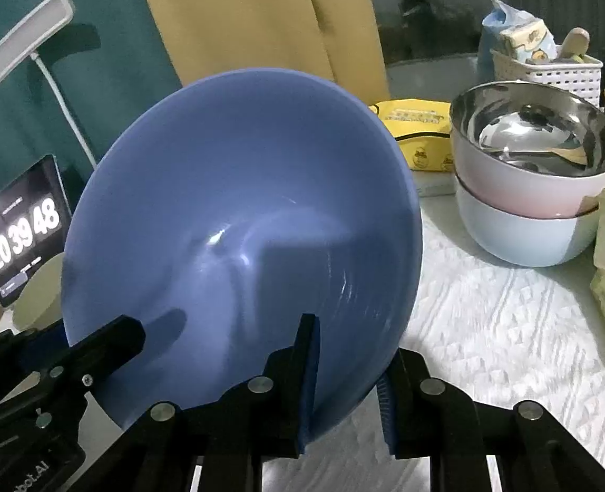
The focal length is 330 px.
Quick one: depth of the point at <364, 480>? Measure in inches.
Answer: 5.5 inches
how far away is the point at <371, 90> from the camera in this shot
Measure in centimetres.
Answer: 32.2 centimetres
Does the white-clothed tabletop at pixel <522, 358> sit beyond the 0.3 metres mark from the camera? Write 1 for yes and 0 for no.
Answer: 0
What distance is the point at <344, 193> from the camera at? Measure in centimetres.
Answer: 14.3 centimetres
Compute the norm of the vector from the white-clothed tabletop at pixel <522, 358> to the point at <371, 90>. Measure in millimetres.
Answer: 299 millimetres
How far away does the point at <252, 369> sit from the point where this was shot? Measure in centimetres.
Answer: 14.9 centimetres
